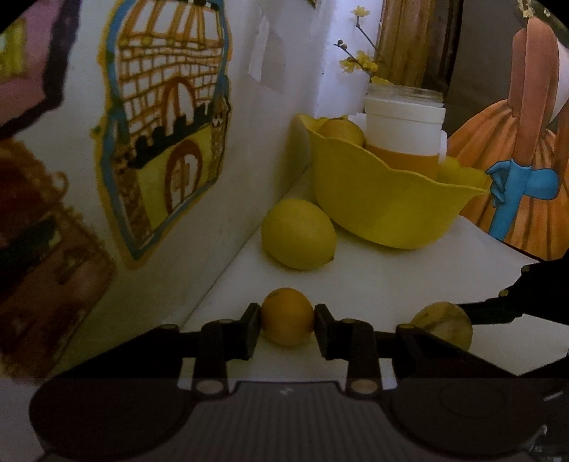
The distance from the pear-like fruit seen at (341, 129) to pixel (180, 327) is 229 mm.
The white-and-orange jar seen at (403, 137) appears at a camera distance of 207 mm.
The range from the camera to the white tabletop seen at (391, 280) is 226 mm.
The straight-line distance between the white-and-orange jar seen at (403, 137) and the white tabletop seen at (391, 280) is 132 mm.
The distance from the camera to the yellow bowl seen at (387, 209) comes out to 212 mm.
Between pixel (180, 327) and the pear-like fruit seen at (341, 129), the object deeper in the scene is the pear-like fruit seen at (341, 129).
